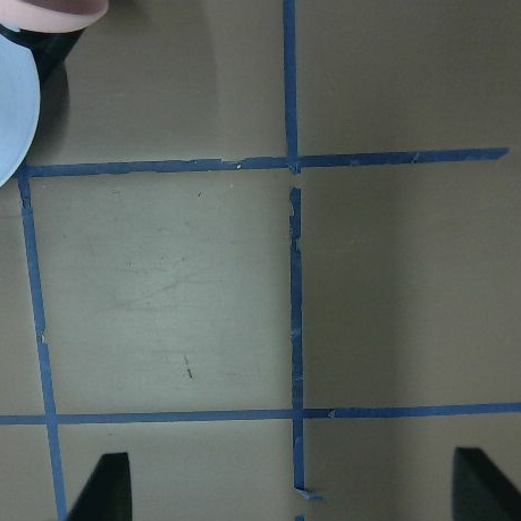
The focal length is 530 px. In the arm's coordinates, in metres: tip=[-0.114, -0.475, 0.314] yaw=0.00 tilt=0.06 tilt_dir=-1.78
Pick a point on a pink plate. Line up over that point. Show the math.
Pink plate: at (36, 19)
Spot straight below the gripper: (266, 275)
Offset right in the image ≈ -0.139 m
Offset up in the image ≈ 0.186 m
Image right, in the arm's axes = (cos(yaw), sin(yaw)) = (cos(0.00), sin(0.00)) = (1.000, 0.000)
Image up, in the arm's axes = (-sin(yaw), cos(yaw)) = (0.000, 1.000)
Move = offset right × image right + offset up × image up = -0.139 × (1.000, 0.000) + 0.186 × (0.000, 1.000) = (-0.139, 0.186) m
Target = tip + move = (-0.114, -0.475) + (-0.139, 0.186) = (-0.253, -0.289) m
Length of the move = √((-0.139)² + 0.186²) = 0.232 m
Lined up to begin with (within 0.02 m)? 0.232 ≥ 0.02, so no
